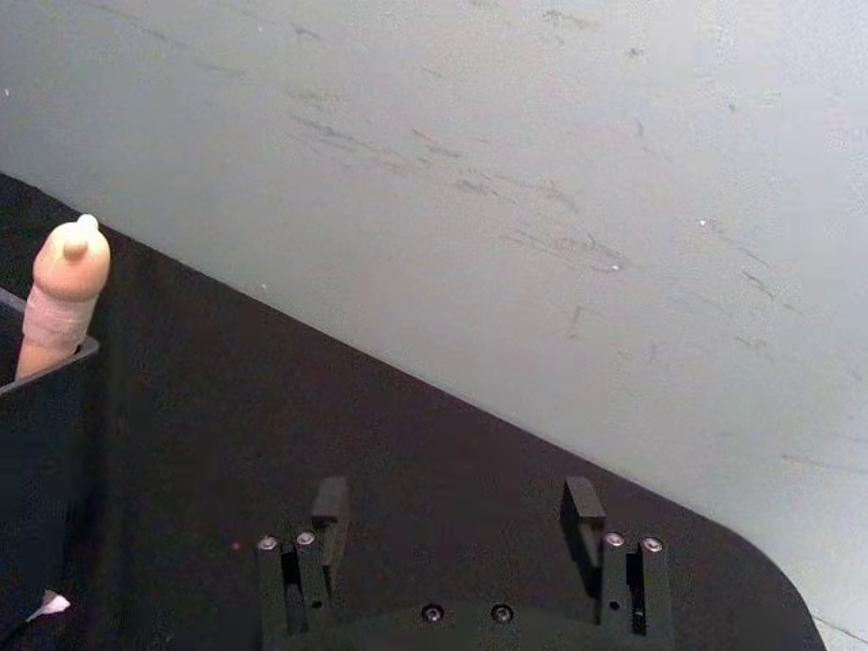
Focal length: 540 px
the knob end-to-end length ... 2 in
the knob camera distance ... 6 in
